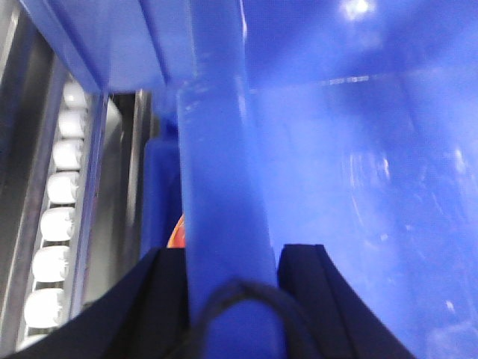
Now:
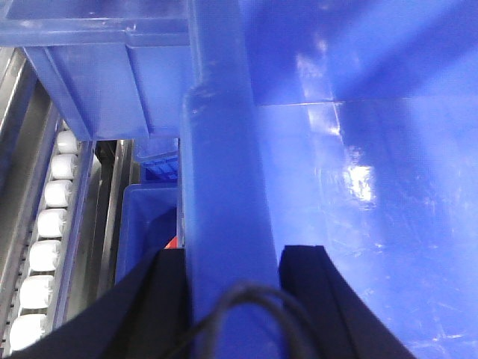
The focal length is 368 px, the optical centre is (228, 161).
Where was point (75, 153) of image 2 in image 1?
[85, 108]
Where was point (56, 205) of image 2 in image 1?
[67, 167]
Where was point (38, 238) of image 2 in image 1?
[50, 205]
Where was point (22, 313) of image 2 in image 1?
[37, 288]
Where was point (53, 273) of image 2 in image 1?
[68, 243]
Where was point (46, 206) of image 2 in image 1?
[56, 168]
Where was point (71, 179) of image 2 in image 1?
[82, 138]
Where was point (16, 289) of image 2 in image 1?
[31, 258]
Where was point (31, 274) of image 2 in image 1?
[44, 244]
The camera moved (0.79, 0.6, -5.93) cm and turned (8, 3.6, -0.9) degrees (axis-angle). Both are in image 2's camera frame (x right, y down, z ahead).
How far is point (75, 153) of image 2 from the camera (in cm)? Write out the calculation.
Same point in image 1: (85, 108)
Lens distortion: small
With the camera's turn undone = (85, 108) rotated by (-8, -3.6, 0.9) degrees = (60, 157)
Disparity in x = 60 - 75 = -15 px
Pixels from centre = 60 - 228 = -168 px
Depth = (focal length × move right - pixels from centre × move ahead) / disparity = (368 × 0.79 - (-168) × (-5.93)) / (-15) = (290.72 - 996.24) / (-15) = -705.52 / (-15) = 47.0 cm
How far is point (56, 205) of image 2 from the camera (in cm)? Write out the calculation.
Same point in image 1: (67, 167)
Lens distortion: small
With the camera's turn undone = (67, 167) rotated by (-8, -3.6, 0.9) degrees = (36, 217)
Disparity in x = 36 - 56 = -20 px
Pixels from centre = 36 - 228 = -192 px
Depth = (focal length × move right - pixels from centre × move ahead) / disparity = (368 × 0.79 - (-192) × (-5.93)) / (-20) = (290.72 - 1138.56) / (-20) = -847.84 / (-20) = 42.4 cm
